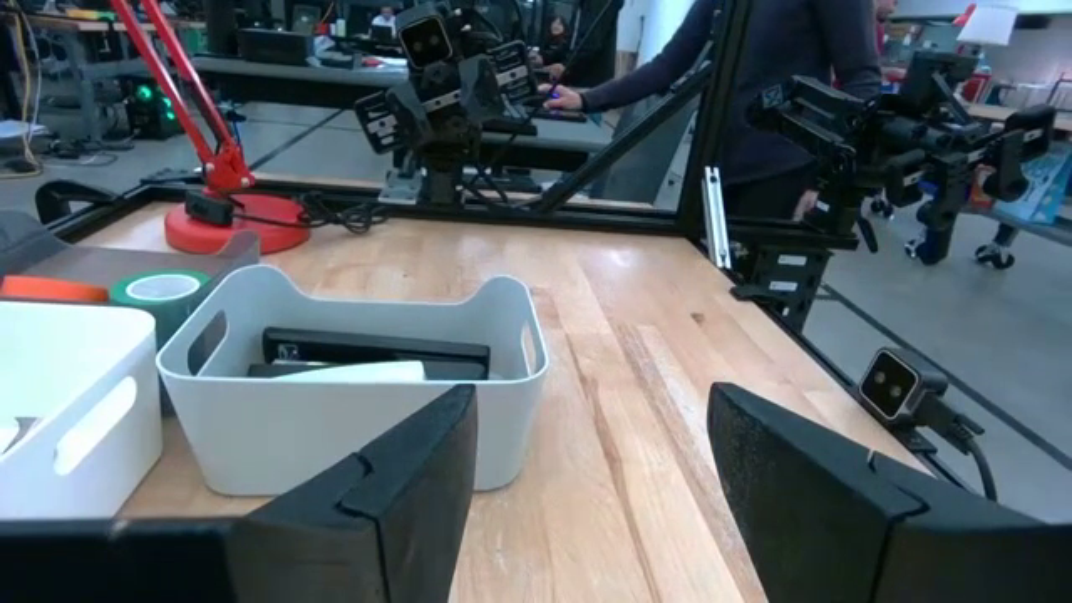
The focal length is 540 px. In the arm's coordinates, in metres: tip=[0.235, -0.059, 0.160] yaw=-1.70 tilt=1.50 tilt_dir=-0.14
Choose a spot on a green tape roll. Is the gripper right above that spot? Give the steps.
Green tape roll: at (158, 287)
Where the gripper would land: below the image
Offset right in the image ≈ -0.271 m
Offset up in the image ≈ 0.259 m
Image right, in the arm's axes = (cos(yaw), sin(yaw)) = (cos(-1.70), sin(-1.70)) = (-0.129, -0.992)
Image up, in the arm's axes = (-sin(yaw), cos(yaw)) = (0.992, -0.129)
Move = offset right × image right + offset up × image up = -0.271 × (-0.129, -0.992) + 0.259 × (0.992, -0.129) = (0.292, 0.235) m
Goal = tip + move = (0.235, -0.059) + (0.292, 0.235) = (0.527, 0.176) m
Length of the move = √(0.292² + 0.235²) = 0.375 m
Lined up (within 0.02 m)? 0.375 ≥ 0.02, so no
